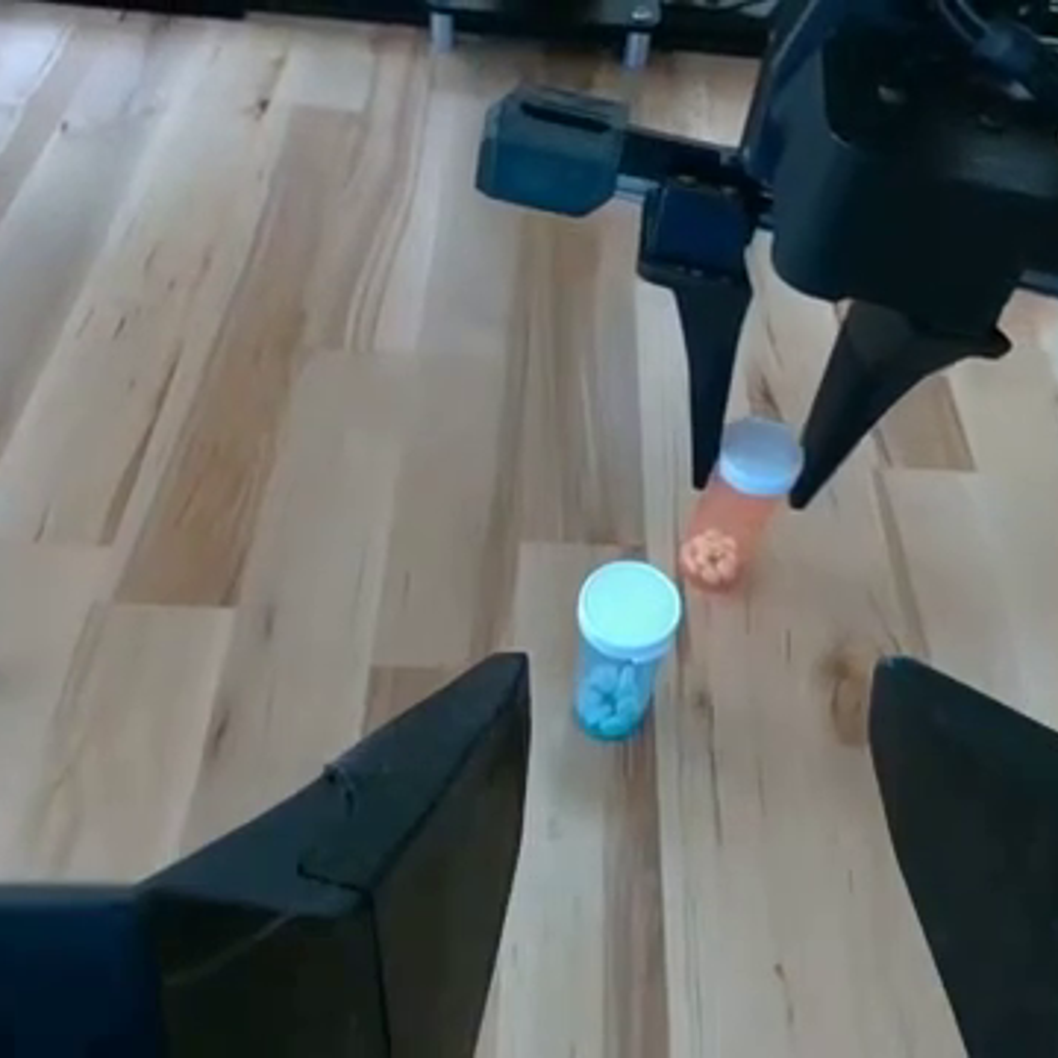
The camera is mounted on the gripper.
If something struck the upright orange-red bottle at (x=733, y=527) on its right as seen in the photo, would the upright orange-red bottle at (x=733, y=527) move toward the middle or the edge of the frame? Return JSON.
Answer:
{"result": "the middle"}
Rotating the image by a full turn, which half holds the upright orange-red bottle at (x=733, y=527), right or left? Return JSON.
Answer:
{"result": "right"}
